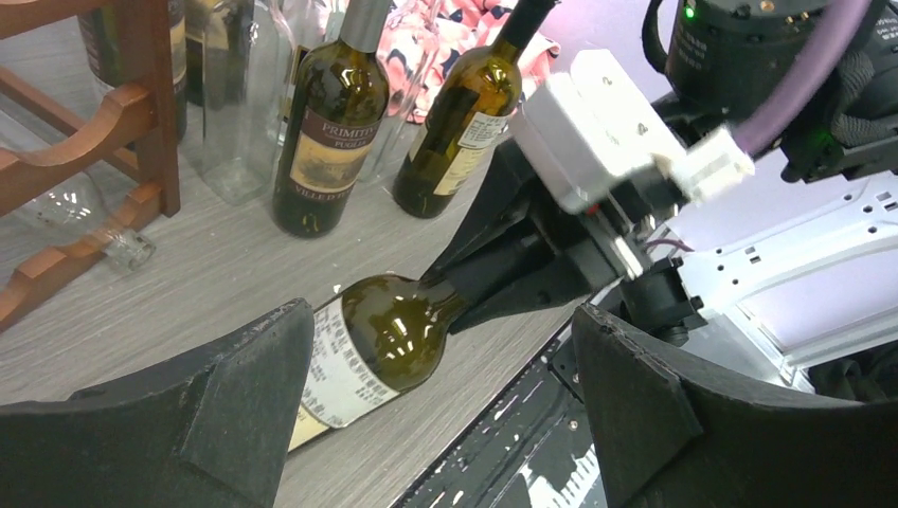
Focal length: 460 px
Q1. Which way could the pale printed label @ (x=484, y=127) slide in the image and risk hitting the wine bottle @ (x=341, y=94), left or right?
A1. Left.

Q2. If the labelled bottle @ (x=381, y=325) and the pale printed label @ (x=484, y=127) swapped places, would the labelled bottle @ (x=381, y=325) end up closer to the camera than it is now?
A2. No.

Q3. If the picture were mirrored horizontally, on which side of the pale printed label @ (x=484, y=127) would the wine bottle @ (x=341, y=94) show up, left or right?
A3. Right.

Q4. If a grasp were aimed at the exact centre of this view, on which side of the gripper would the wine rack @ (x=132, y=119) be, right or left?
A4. Left.

